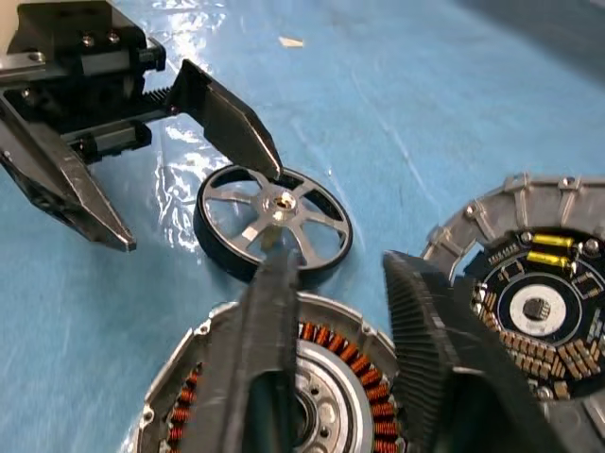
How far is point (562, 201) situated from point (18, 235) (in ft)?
0.877

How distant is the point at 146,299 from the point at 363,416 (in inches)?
4.75

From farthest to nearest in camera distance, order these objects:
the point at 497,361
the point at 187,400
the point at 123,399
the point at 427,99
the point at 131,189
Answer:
1. the point at 427,99
2. the point at 131,189
3. the point at 123,399
4. the point at 187,400
5. the point at 497,361

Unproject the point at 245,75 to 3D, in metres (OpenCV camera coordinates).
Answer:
(-0.052, -0.147, 0.353)

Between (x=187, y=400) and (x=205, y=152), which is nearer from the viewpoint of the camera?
(x=187, y=400)

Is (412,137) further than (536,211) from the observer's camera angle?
Yes

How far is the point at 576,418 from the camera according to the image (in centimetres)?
9.9

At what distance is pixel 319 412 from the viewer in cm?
13.3

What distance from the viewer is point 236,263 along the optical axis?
172mm

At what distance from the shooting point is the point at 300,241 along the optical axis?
189mm

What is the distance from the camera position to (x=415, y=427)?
7.4cm

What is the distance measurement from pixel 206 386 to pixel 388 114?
0.295 meters

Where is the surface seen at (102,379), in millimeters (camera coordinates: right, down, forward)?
(-87, 66, 163)

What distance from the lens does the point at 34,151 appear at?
12.7 centimetres

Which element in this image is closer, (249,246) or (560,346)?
(560,346)

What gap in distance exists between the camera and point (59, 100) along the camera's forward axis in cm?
15.2

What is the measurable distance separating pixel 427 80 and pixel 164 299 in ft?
1.015

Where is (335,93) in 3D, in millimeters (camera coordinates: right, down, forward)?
(32, -122, 336)

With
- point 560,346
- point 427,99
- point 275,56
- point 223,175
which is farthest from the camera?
point 275,56

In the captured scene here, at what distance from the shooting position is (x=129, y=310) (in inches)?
7.32

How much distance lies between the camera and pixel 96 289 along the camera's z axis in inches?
7.60

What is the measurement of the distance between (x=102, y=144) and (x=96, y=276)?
0.072 meters

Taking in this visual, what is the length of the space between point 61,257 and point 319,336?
15.3 cm
